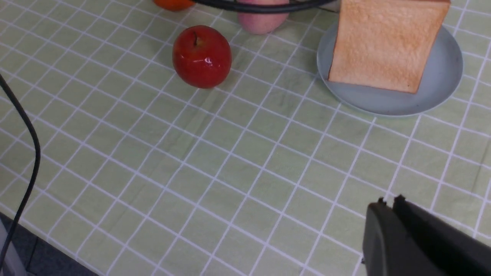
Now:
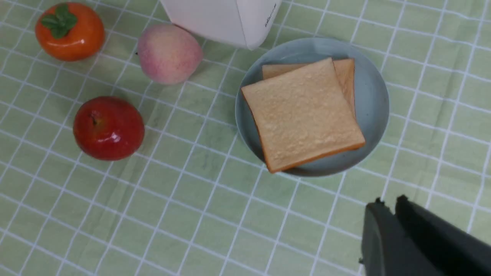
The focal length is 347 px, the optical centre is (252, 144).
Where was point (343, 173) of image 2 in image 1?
[417, 120]
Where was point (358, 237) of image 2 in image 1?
[430, 177]
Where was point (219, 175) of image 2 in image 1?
[295, 113]
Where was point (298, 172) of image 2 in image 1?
[374, 112]
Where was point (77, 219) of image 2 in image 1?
[155, 138]
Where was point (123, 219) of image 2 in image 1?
[200, 142]
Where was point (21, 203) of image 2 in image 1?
[102, 121]
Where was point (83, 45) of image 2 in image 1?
out of view
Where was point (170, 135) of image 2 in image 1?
[250, 76]
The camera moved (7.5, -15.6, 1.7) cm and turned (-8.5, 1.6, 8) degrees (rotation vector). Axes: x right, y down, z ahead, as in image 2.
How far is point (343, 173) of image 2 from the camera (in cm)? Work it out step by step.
Same point in image 1: (417, 120)
Lens distortion: small
Corrected for the turn = (417, 120) rotated by (8.5, -1.6, -8) degrees = (401, 46)
Disparity in y = 46 − 173 = -127 px
Pixels from centre = 46 − 144 = -98 px
Depth = (focal length × move down − pixels from centre × move ahead) ÷ disparity = (347 × (-15.6) − (-98) × 1.7) ÷ (-127) = (-5413.2 − (-166.6)) ÷ (-127) = -5246.6 ÷ (-127) = 41.3 cm
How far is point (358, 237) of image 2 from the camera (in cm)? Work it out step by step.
Same point in image 1: (430, 177)
Lens distortion: small
Corrected for the turn = (430, 177) rotated by (8.5, -1.6, -8) degrees = (418, 101)
Disparity in y = 101 − 237 = -136 px
Pixels from centre = 101 − 144 = -43 px
Depth = (focal length × move down − pixels from centre × move ahead) ÷ disparity = (347 × (-15.6) − (-43) × 1.7) ÷ (-136) = (-5413.2 − (-73.1)) ÷ (-136) = -5340.1 ÷ (-136) = 39.3 cm
